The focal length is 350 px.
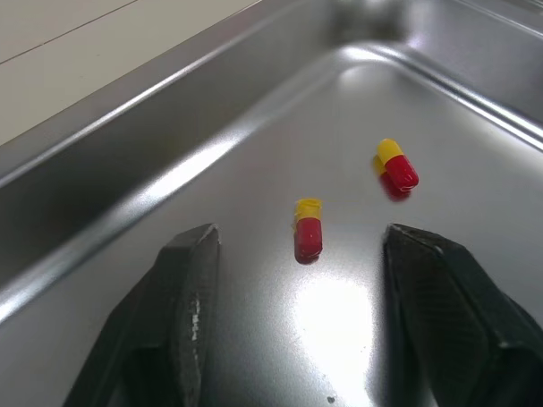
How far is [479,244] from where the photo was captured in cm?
10.3

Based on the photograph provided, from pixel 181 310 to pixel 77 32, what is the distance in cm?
15.5

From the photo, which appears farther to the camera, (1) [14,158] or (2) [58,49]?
(2) [58,49]

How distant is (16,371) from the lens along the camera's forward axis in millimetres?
88

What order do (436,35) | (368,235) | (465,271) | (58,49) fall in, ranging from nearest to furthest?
(465,271) → (368,235) → (436,35) → (58,49)

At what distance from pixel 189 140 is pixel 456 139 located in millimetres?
94

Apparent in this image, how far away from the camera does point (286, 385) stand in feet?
0.280

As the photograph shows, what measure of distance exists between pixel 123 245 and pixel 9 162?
36 mm

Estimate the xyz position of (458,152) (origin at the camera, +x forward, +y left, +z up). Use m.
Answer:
(0.122, -0.066, 0.018)

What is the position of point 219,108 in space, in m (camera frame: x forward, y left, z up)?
(0.113, 0.017, 0.031)

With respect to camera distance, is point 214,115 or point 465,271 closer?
point 465,271

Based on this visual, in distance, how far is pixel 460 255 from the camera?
76 millimetres

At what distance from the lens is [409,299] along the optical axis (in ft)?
0.304

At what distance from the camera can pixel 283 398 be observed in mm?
84

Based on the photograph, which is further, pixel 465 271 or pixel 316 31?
pixel 316 31

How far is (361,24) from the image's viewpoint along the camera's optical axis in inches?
5.25

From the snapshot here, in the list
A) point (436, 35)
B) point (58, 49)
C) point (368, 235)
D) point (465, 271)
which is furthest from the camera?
point (58, 49)

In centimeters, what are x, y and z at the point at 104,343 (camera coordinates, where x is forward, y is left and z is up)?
(6.2, 2.9, -2.5)

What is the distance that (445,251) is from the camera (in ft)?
0.259

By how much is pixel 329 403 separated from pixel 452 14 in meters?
0.134

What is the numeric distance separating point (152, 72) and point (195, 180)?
0.116 ft

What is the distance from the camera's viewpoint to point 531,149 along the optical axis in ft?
0.390
